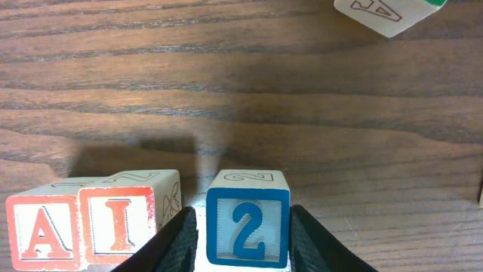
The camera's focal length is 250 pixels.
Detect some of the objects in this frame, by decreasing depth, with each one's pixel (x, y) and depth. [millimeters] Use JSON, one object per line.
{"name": "red letter block", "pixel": [43, 222], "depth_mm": 92}
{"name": "red letter block", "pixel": [121, 212], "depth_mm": 90}

